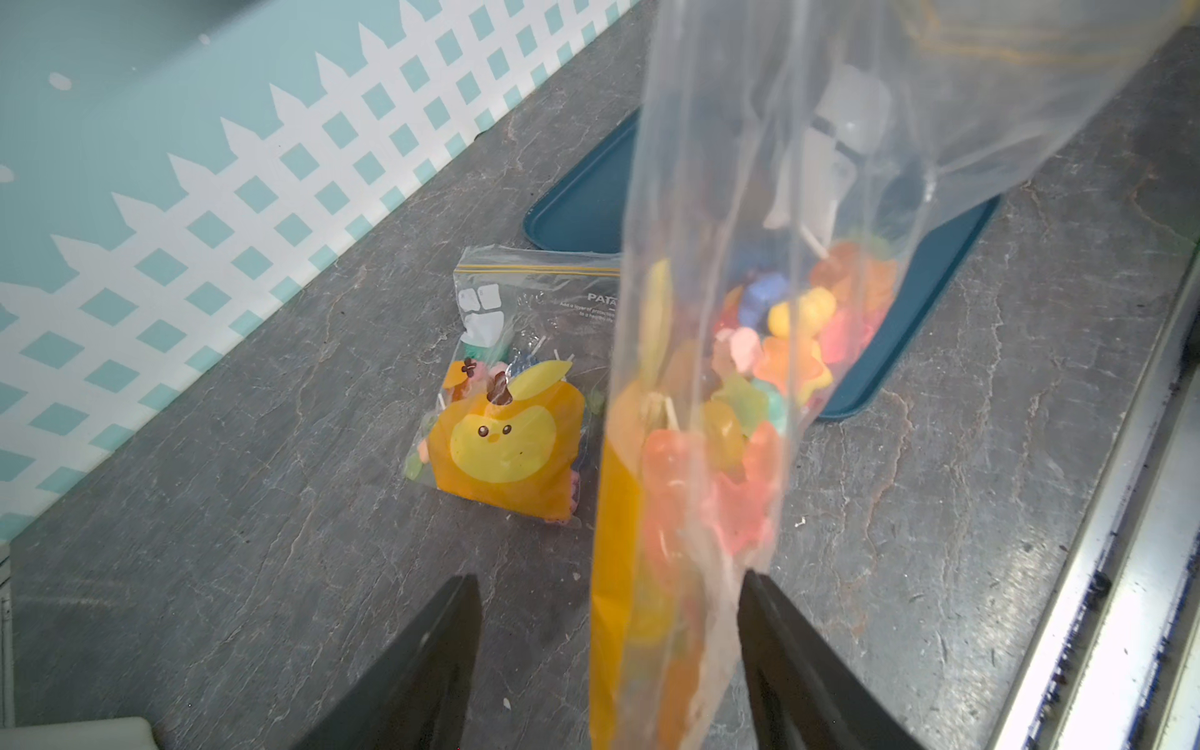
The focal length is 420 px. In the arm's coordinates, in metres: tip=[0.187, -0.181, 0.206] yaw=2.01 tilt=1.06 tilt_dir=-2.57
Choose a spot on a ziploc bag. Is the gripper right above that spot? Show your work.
Ziploc bag: pixel (506, 441)
Going straight down, the gripper lands at: (681, 632)
Error right in the picture ≈ -0.111 m
Error up in the picture ≈ 0.112 m
Picture right, in the arm's axes = (cos(yaw), sin(yaw)) = (cos(2.01), sin(2.01)) = (-0.425, 0.905)
Picture up, in the arm's axes = (-sin(yaw), cos(yaw)) = (-0.905, -0.425)
Move = error right × picture right + error up × picture up = -0.111 × (-0.425, 0.905) + 0.112 × (-0.905, -0.425) = (-0.054, -0.148) m
Target = tip + move = (0.187, -0.181) + (-0.054, -0.148) = (0.133, -0.329) m
Distance to move = √((-0.054)² + (-0.148)²) = 0.158 m
Lined up (within 0.02 m)? 0.158 ≥ 0.02, so no
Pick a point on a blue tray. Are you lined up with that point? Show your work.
Blue tray: pixel (572, 222)
Going straight down, the gripper lands at: (681, 632)
Error right in the picture ≈ -0.080 m
Error up in the picture ≈ 0.365 m
Picture right, in the arm's axes = (cos(yaw), sin(yaw)) = (cos(2.01), sin(2.01)) = (-0.425, 0.905)
Picture up, in the arm's axes = (-sin(yaw), cos(yaw)) = (-0.905, -0.425)
Move = error right × picture right + error up × picture up = -0.080 × (-0.425, 0.905) + 0.365 × (-0.905, -0.425) = (-0.296, -0.228) m
Target = tip + move = (0.187, -0.181) + (-0.296, -0.228) = (-0.109, -0.409) m
Distance to move = √((-0.296)² + (-0.228)²) = 0.374 m
Lined up (within 0.02 m)? 0.374 ≥ 0.02, so no
